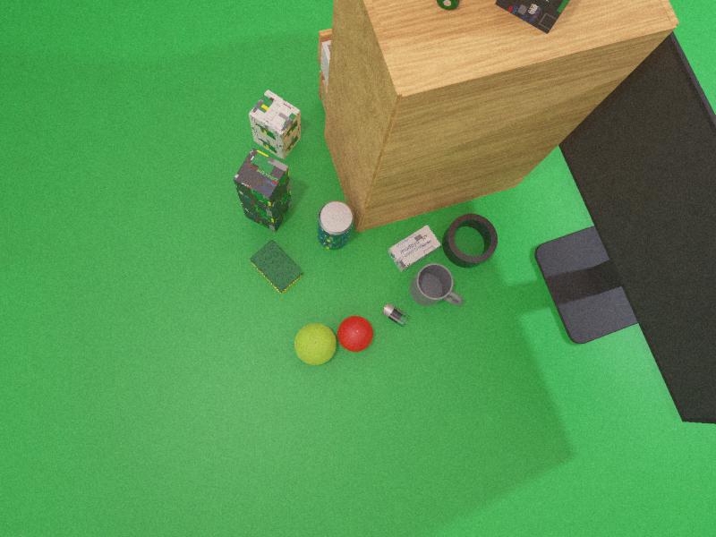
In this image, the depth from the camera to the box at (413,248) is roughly 115 cm.
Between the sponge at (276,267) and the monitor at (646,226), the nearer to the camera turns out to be the monitor.
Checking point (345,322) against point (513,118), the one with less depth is point (513,118).
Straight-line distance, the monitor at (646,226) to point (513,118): 32 cm.
